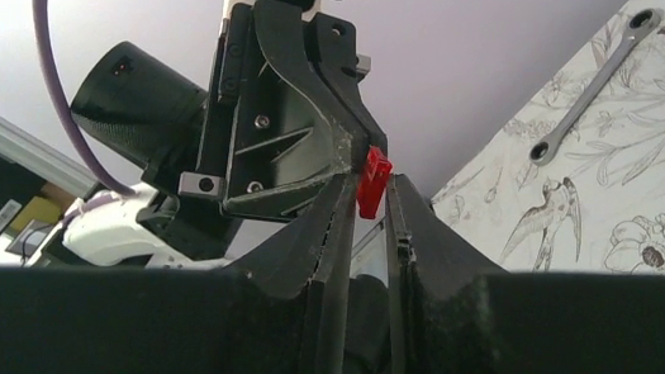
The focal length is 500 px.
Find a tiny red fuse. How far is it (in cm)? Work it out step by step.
Location: (378, 167)
Edge pixels: (364, 217), (382, 153)
Span in pixels = √((382 - 364)² + (217 - 153)²) = 66 px
Real span ≈ 1.9 cm
Depth = focal length × real span / span in pixels = 500 × 1.9 / 66 = 14.4 cm
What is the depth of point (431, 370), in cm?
5.7
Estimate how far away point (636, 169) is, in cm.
48.1
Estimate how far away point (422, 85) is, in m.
0.723
